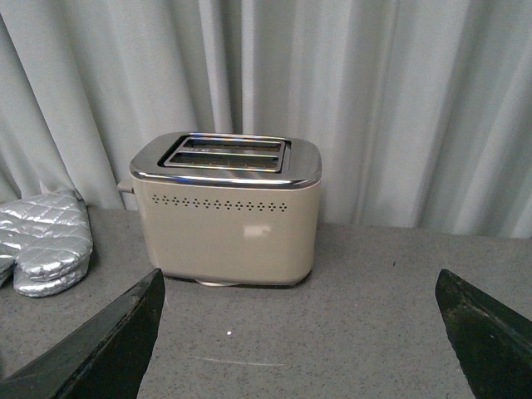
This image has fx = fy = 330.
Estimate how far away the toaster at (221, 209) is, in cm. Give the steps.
Physical size ≈ 23.2 cm
Endpoints: (138, 204), (317, 215)
Size in the image = √((317 − 138)² + (215 − 204)²) = 179 px
Distance from the camera = focal length × physical size ÷ size in the image = 330 × 23.2 ÷ 179 = 42.8 cm
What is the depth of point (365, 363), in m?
0.38
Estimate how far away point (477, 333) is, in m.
0.08
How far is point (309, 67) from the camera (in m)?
0.54
